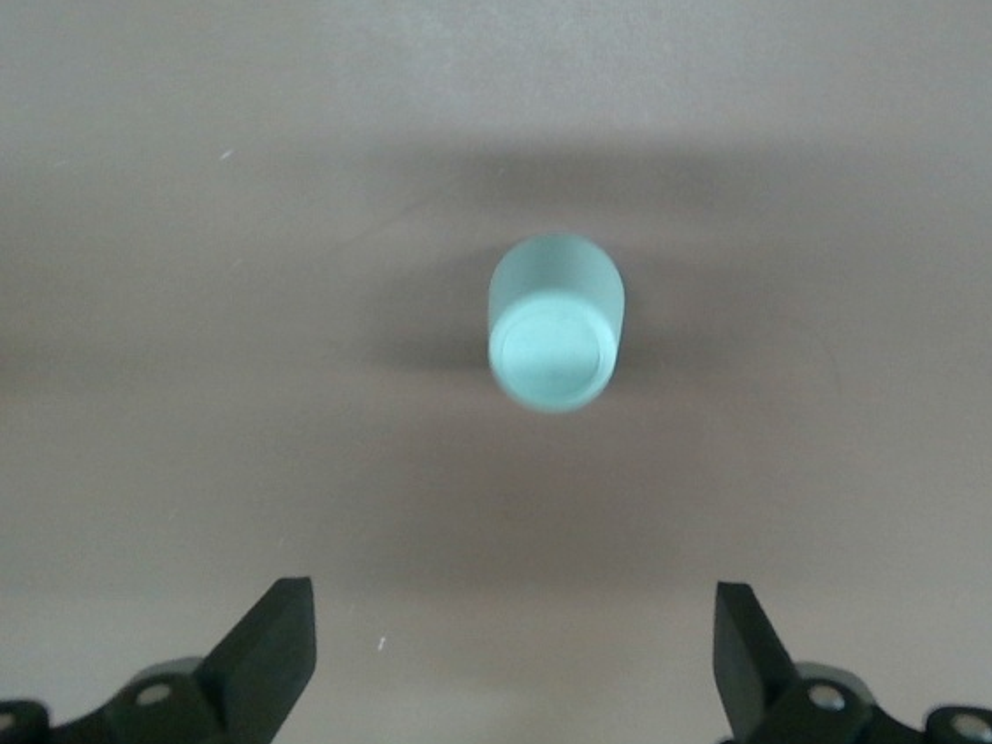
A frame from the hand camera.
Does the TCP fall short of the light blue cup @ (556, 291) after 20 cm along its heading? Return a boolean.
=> false
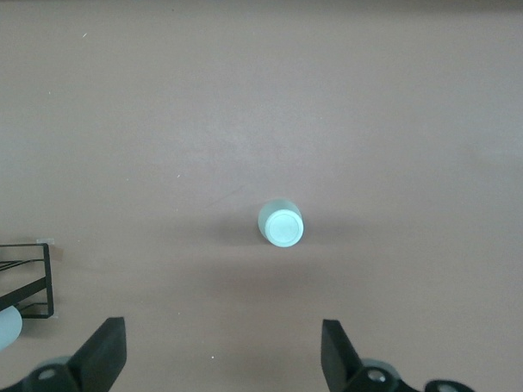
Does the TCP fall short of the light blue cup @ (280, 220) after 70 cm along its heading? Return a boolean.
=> false
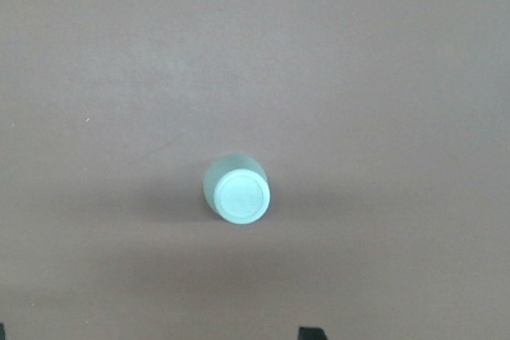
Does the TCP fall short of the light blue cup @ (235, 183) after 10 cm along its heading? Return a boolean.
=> true
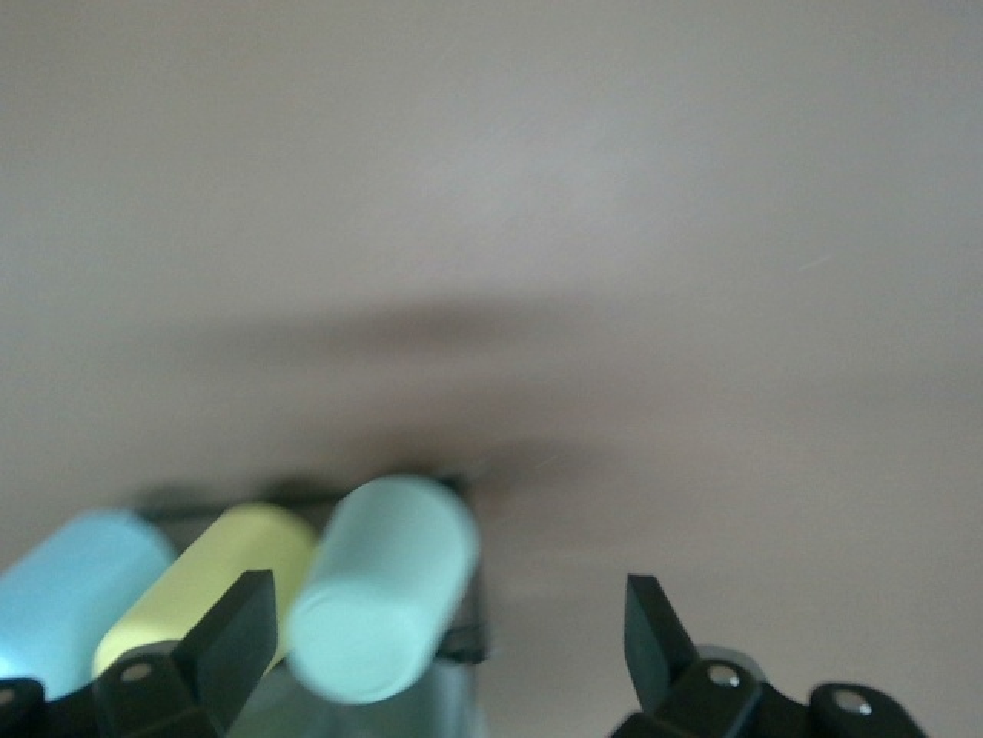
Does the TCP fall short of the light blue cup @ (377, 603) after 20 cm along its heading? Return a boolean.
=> false
